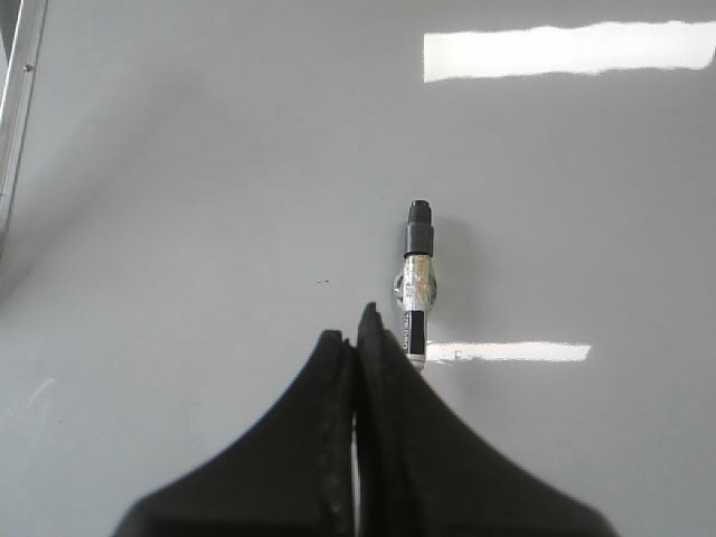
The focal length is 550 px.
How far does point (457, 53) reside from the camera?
1.456 ft

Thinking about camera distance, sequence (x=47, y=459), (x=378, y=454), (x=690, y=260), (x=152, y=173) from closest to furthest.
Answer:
(x=378, y=454) → (x=47, y=459) → (x=690, y=260) → (x=152, y=173)

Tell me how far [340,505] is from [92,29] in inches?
20.02

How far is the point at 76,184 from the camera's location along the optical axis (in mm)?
423

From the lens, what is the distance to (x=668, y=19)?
0.446m

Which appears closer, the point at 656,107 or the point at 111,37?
the point at 656,107

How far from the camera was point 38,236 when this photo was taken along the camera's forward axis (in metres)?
0.410

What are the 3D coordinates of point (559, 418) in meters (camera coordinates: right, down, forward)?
(0.131, 0.114, 0.360)

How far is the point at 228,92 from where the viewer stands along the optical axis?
1.451ft

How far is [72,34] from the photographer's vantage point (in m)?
0.467

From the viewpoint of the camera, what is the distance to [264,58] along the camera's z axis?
45.1 cm

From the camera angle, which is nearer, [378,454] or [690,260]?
[378,454]

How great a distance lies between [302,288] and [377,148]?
0.401 ft

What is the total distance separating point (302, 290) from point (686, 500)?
0.281 m

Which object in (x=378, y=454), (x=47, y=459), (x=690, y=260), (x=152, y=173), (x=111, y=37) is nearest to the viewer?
(x=378, y=454)

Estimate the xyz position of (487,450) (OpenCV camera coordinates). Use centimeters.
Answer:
(1.8, 2.8, 7.6)

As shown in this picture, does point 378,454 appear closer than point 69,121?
Yes

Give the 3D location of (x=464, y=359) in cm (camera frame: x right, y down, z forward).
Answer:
(7.2, 7.9, 37.2)

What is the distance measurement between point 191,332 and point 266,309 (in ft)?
0.177

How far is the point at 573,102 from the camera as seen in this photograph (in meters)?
0.427

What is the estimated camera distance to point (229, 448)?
0.074 metres

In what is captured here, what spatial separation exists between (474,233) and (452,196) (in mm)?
33

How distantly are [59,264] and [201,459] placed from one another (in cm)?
17.6
